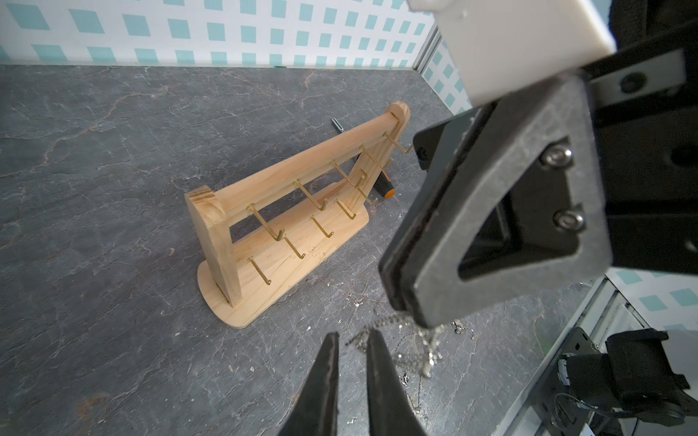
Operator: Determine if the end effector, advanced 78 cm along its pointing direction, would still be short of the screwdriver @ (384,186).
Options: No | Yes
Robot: No
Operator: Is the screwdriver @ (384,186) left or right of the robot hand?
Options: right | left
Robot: right
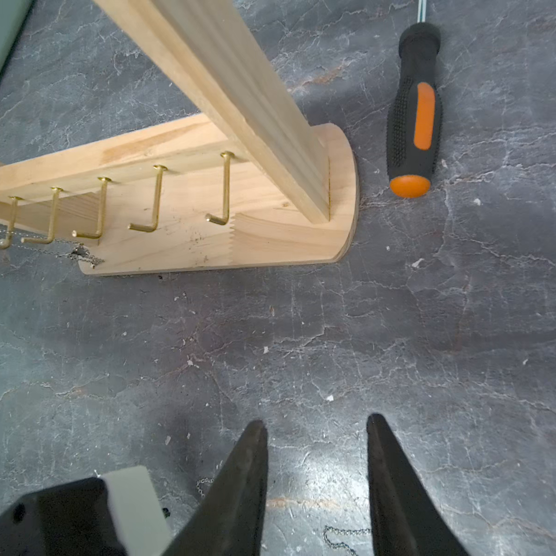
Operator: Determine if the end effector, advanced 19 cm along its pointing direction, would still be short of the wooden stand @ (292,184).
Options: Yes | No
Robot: No
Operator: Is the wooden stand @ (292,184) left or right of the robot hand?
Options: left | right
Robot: left
